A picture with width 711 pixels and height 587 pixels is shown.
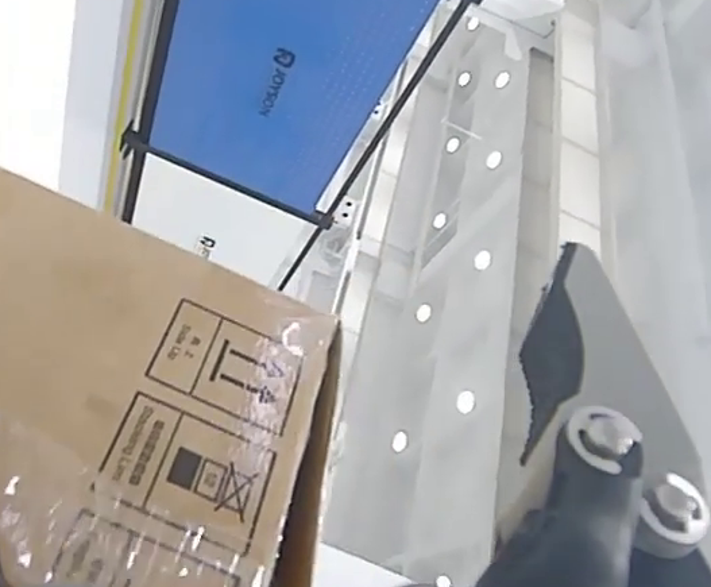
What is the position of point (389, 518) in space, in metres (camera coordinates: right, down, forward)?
(0.327, 2.350, 7.198)

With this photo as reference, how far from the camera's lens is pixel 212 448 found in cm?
19.9

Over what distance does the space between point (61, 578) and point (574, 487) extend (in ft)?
0.442

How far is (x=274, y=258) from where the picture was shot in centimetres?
358.9

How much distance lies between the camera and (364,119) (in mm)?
2742

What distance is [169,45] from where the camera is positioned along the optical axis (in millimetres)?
2588

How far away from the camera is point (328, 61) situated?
8.323 feet

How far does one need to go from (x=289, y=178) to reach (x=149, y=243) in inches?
115.53

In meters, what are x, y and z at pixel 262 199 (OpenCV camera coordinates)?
(-0.465, -0.479, 3.252)

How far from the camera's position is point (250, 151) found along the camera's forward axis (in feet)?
9.886

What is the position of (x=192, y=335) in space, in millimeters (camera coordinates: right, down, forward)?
(-55, 15, 216)

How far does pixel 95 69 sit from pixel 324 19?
0.889 m

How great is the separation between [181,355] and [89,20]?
210.3 cm

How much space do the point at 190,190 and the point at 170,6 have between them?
42.38 inches

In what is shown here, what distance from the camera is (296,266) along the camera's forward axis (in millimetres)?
3623

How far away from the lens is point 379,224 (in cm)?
745.2

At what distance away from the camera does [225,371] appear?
0.703 feet
